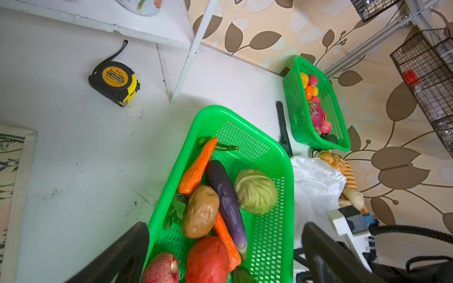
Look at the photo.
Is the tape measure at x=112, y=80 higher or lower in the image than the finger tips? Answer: The tape measure at x=112, y=80 is higher in the image.
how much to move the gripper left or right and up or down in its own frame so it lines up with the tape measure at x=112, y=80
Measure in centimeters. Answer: Move the gripper 21.1 centimeters left and 5.1 centimeters up.
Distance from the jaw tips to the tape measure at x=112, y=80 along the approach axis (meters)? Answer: About 0.256 meters.
